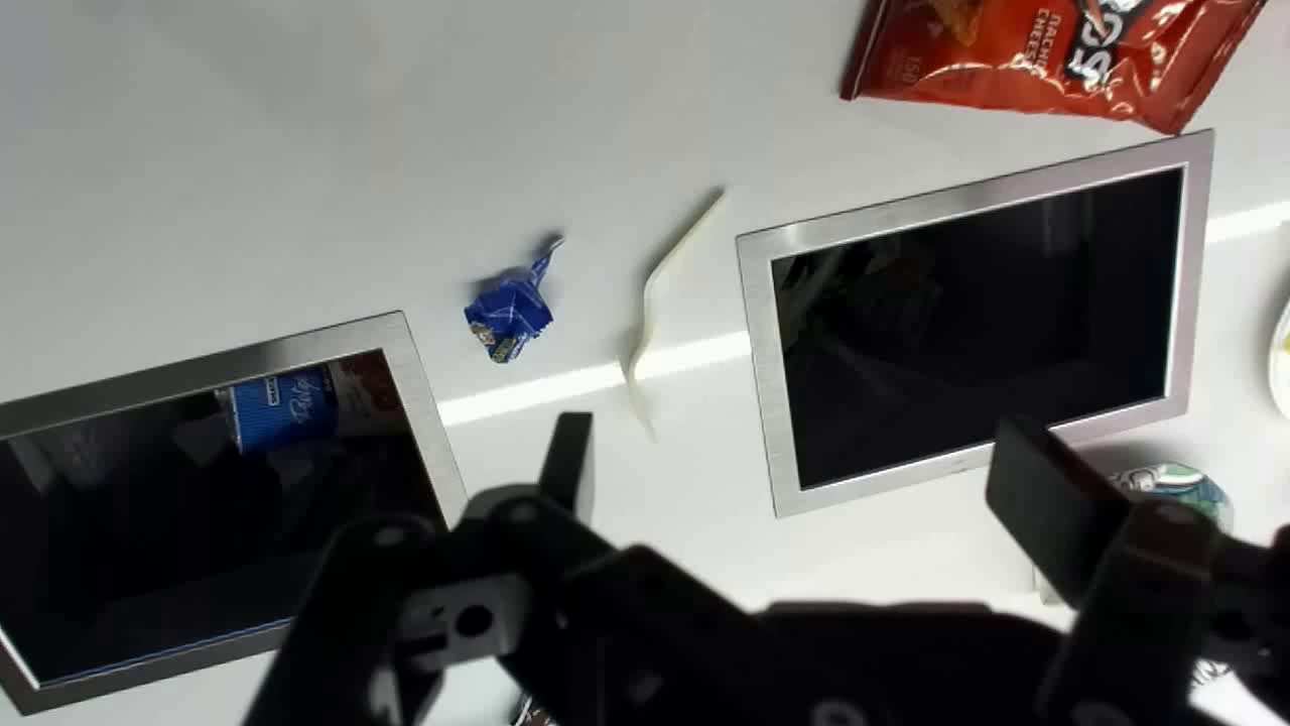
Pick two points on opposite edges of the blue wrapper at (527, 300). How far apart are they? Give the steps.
Physical size ≈ 3.4 cm
Edges: (505, 274), (547, 324)
Size in the image = √((547 - 505)² + (324 - 274)²) = 65 px
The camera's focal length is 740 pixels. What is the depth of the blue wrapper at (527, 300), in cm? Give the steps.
Distance from the camera = focal length · physical size / size in the image = 740 · 3.4 / 65 = 38.7 cm
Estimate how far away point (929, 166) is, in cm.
40.7
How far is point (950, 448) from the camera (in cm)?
48.1
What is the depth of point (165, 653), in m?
0.446
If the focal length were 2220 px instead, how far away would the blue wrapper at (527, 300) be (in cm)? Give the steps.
Distance from the camera = focal length · physical size / size in the image = 2220 · 3.4 / 65 = 116.1 cm
